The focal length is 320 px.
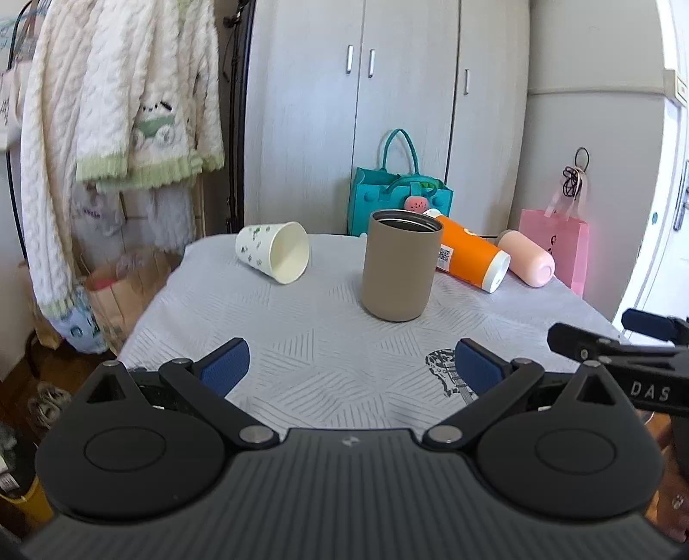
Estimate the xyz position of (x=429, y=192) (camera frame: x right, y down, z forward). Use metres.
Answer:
(0.222, -0.204, 0.853)

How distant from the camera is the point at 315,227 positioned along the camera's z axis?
105.8 cm

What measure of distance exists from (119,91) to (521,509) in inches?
27.08

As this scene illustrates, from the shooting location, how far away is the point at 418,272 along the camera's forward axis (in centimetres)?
30.2

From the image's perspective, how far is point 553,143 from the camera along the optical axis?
945 mm

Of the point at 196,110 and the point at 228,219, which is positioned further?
the point at 228,219

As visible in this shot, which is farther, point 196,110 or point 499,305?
point 196,110

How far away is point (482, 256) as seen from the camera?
39.4cm

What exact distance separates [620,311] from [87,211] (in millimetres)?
1797

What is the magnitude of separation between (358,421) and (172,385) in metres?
0.163

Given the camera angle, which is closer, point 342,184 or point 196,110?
point 196,110

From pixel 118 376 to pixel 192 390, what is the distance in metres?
0.026

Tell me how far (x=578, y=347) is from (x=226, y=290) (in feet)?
1.113

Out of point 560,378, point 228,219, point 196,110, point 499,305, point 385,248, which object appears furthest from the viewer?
point 228,219

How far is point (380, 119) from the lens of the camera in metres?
0.951

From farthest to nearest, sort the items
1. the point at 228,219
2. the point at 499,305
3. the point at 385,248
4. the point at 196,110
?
the point at 228,219 > the point at 196,110 > the point at 499,305 > the point at 385,248

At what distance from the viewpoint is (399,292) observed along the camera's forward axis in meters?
0.311

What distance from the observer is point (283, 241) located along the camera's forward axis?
0.373 meters

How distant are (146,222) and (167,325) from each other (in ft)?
3.309

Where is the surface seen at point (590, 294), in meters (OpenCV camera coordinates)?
(0.746, 0.086, 0.787)

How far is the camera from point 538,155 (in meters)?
1.036

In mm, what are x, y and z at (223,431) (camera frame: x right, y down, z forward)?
(-26, 34, 57)

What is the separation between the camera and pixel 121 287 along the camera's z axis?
76.6 cm
